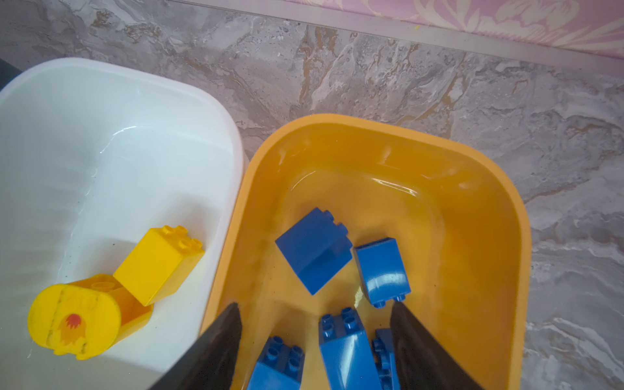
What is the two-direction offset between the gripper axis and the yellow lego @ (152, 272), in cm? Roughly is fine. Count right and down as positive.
[-11, 3]
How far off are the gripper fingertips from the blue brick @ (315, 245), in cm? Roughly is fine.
6
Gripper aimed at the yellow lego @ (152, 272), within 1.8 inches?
No.
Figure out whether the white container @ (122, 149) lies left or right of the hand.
left
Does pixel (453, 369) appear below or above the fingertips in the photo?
Below.
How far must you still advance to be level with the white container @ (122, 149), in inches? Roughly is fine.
5
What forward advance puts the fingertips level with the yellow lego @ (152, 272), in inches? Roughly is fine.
2
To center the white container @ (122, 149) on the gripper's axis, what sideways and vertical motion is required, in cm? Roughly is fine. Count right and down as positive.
[-17, -3]
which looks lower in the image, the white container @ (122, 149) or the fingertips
The fingertips.
